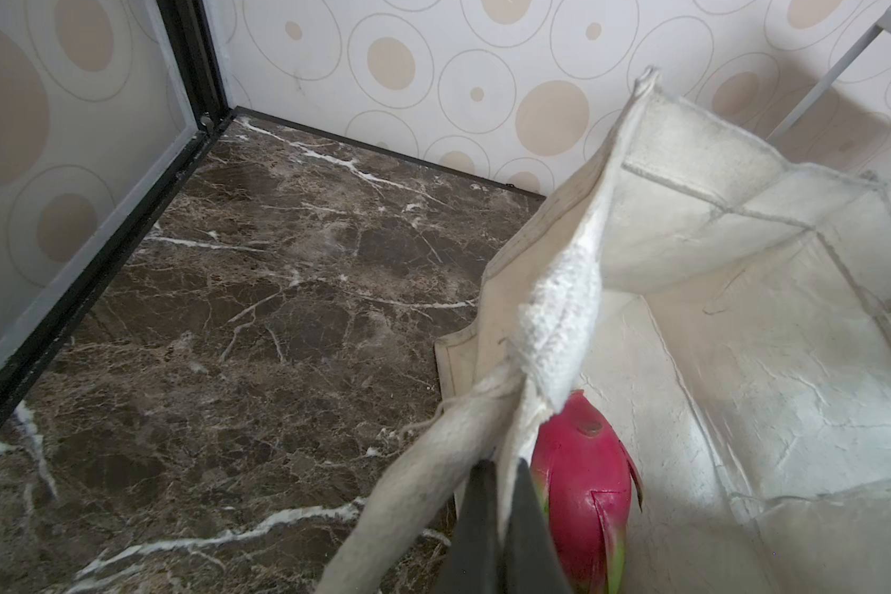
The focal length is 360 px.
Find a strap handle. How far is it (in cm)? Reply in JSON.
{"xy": [434, 475], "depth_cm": 7.8}
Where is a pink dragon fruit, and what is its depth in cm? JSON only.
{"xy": [586, 481], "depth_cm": 24.7}
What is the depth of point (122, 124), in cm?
35.7
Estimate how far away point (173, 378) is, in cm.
27.0
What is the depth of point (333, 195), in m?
0.421
